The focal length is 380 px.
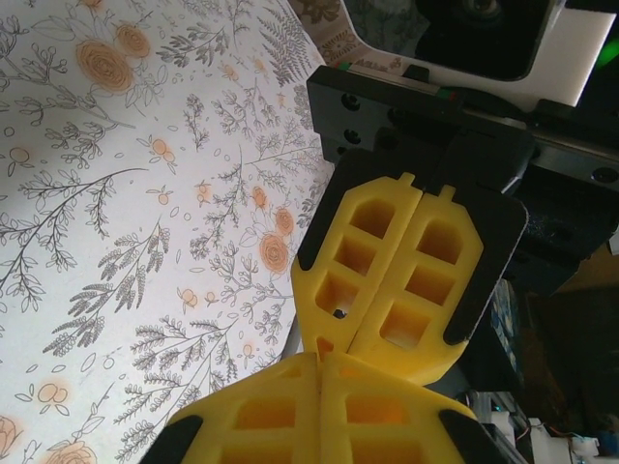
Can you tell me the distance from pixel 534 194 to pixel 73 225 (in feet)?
0.78

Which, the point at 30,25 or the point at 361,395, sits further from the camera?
the point at 30,25

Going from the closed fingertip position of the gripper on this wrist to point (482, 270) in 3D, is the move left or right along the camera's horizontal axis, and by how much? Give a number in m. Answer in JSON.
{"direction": "right", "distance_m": 0.040}

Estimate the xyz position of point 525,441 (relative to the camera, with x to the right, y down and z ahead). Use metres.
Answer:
(0.561, 0.550, 0.982)

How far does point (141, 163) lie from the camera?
27.2 centimetres

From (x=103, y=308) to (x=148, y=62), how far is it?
19.9 cm

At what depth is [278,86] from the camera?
44.7 centimetres

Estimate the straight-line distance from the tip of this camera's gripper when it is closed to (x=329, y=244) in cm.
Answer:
3.3

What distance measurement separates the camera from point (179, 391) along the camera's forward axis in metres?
0.25

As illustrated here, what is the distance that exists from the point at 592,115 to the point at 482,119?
29 mm

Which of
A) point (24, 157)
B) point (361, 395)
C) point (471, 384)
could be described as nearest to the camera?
point (361, 395)

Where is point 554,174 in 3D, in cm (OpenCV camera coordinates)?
(7.6, -1.8, 11.7)

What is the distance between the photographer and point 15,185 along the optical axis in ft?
0.67

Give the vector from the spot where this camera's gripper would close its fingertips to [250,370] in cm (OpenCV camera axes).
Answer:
(-5.2, 7.7, 20.9)

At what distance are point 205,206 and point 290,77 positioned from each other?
9.79 inches

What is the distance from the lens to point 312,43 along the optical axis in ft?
2.00

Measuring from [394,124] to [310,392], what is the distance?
8.2cm

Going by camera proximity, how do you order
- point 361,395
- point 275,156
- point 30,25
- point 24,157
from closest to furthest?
point 361,395
point 24,157
point 30,25
point 275,156

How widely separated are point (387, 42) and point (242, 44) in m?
0.37

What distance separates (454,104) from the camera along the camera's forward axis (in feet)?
0.35

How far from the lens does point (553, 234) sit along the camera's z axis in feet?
0.40

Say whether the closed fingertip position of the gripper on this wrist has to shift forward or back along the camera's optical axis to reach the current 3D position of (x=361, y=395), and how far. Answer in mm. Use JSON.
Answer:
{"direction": "back", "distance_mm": 24}

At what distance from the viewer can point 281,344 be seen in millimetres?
339

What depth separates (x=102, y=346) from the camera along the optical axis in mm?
219

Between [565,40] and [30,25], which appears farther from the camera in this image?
[30,25]

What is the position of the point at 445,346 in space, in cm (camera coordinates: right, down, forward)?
(3.2, 2.8, 9.1)

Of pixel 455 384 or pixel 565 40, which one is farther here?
pixel 455 384
